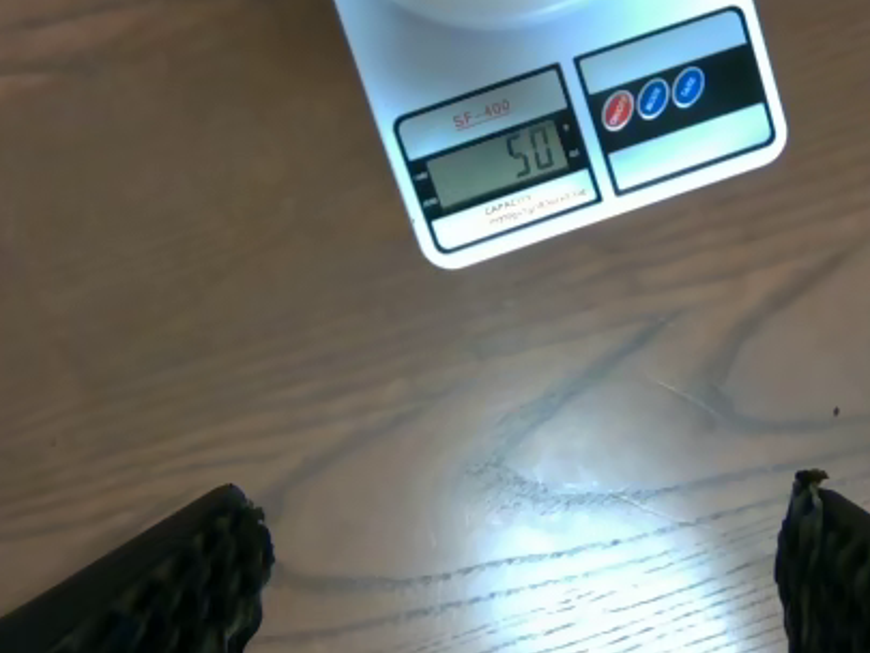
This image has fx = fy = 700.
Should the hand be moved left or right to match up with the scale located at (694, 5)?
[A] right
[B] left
A
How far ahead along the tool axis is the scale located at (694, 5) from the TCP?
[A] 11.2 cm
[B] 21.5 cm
B
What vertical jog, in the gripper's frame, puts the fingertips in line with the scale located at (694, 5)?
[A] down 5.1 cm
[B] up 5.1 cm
B
